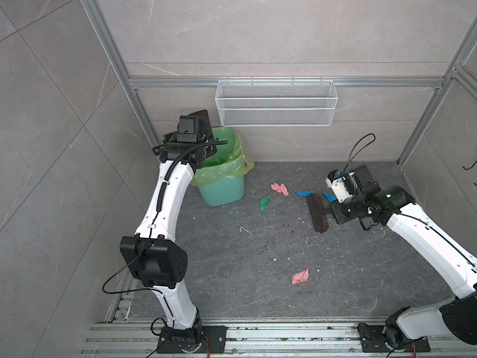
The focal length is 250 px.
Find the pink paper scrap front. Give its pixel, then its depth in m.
(302, 276), 0.875 m
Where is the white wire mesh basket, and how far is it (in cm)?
(236, 107), 95.5 cm
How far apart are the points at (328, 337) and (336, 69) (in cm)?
91.2
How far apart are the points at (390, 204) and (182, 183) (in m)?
0.448
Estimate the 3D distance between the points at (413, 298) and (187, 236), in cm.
84.0
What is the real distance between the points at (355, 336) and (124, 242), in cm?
71.0
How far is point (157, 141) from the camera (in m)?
1.146
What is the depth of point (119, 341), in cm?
76.3
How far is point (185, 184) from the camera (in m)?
0.556
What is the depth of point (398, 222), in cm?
50.5
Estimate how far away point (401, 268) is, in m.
0.902
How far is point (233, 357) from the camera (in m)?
0.727
